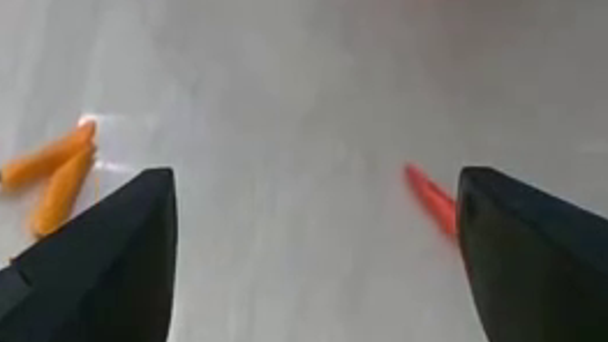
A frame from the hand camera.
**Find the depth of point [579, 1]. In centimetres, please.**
Point [579, 1] appears at a camera distance of 50.4 cm.

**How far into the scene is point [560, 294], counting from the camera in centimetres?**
The camera is separated from point [560, 294] by 8.3 cm.

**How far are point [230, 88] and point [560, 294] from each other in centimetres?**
distance from point [230, 88] to point [560, 294] is roughly 35.1 cm

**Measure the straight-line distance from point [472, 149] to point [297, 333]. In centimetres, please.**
A string stretched from point [472, 149] to point [297, 333] would measure 14.8 cm.

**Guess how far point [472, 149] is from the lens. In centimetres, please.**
The scene depth at point [472, 149] is 42.9 cm.

